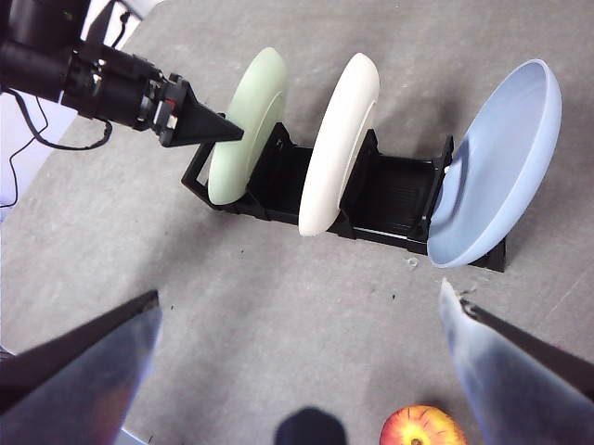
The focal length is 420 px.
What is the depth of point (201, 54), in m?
0.830
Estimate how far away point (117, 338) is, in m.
0.102
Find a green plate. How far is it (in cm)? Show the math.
Pixel: (249, 121)
Opposite edges: (211, 203), (281, 58)
Apparent span = √((281 - 211)² + (203 - 58)²) = 161 px
True span ≈ 18.5 cm
Depth = focal length × true span / apparent span = 420 × 18.5 / 161 = 48.3 cm
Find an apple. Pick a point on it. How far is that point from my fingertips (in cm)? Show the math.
Where the fingertips would meet: pixel (304, 301), depth ≈ 13.4 cm
Apple: pixel (422, 429), depth ≈ 34.3 cm
Forward = object depth - fingertip depth = 34.3 - 13.4 = 20.9 cm
Right of the fingertips ≈ 9.6 cm
Down from the fingertips ≈ 14.4 cm
Straight-line distance = √(forward² + right² + down²) = √(20.9² + 9.6² + 14.4²) = 27.1 cm
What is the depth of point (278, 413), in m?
0.449
